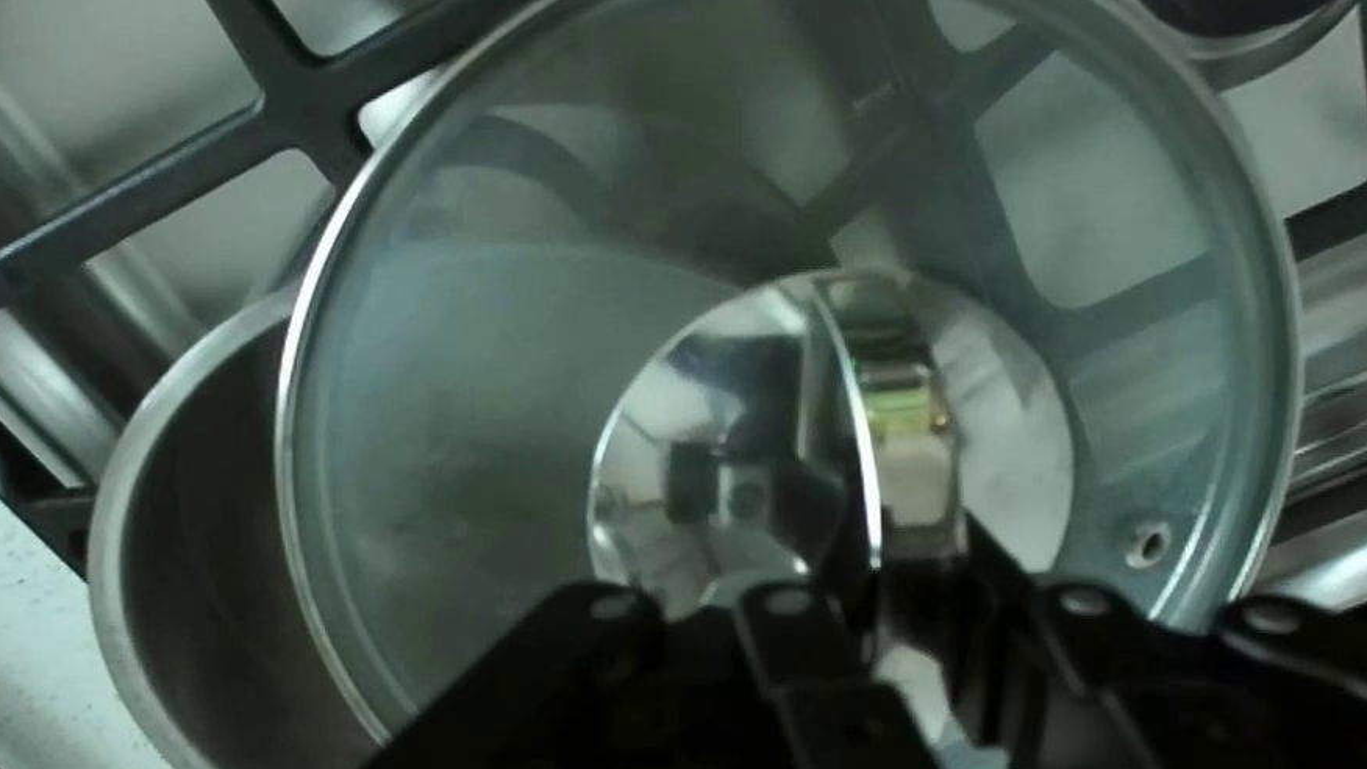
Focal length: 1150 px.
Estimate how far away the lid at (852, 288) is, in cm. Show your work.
Physical size ≈ 16.2 cm
Endpoints: (285, 362), (1280, 233)
Size in pixels = √((1280 − 285)² + (362 − 233)²) = 1003 px
Distance = focal length × physical size / size in pixels = 1150 × 16.2 / 1003 = 18.6 cm
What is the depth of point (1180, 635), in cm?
12.4
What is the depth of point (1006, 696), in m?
0.142
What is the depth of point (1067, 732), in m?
0.119
